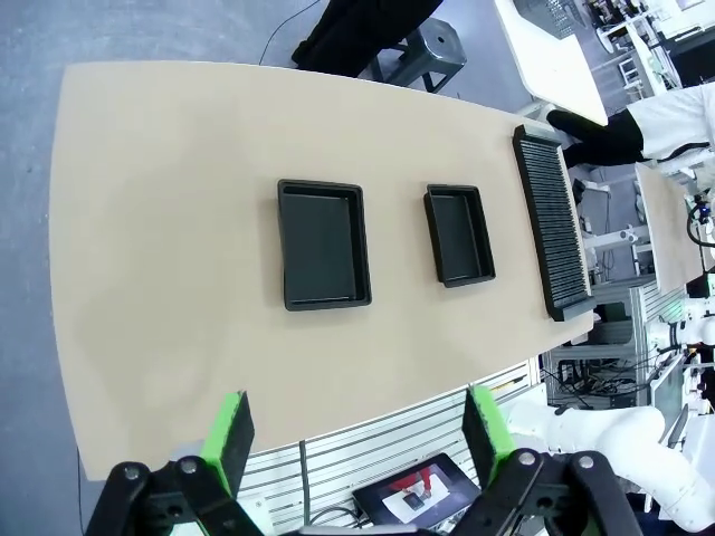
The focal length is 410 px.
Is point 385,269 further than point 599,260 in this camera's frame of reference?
No

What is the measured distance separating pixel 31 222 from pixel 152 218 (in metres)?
1.005

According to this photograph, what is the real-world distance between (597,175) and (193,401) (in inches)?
141.56

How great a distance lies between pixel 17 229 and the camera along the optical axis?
101.2cm

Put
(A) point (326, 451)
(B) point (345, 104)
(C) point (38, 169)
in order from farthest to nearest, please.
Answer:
(C) point (38, 169), (A) point (326, 451), (B) point (345, 104)

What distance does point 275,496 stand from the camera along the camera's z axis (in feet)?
2.134

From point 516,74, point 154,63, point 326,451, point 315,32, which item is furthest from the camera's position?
point 516,74

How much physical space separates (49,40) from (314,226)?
1525mm

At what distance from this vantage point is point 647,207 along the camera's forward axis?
4.706 feet

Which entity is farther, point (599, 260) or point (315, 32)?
point (599, 260)

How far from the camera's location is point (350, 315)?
0.626 m

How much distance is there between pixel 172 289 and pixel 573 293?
0.899 meters

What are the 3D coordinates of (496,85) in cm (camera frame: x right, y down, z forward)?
(94.7, -129.1, 244.6)

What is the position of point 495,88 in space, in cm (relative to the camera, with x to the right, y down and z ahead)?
(93.1, -125.7, 243.4)

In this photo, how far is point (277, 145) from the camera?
0.597 metres

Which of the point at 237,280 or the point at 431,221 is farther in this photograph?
the point at 431,221

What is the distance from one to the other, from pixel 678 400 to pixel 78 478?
2920 mm

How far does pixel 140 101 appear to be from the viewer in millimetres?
492

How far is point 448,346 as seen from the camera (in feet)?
2.365

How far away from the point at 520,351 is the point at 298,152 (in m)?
0.612

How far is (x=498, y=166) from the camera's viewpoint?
2.836 feet

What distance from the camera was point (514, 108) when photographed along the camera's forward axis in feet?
8.230

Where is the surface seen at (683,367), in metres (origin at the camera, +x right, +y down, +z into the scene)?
(1.948, 0.565, 1.807)
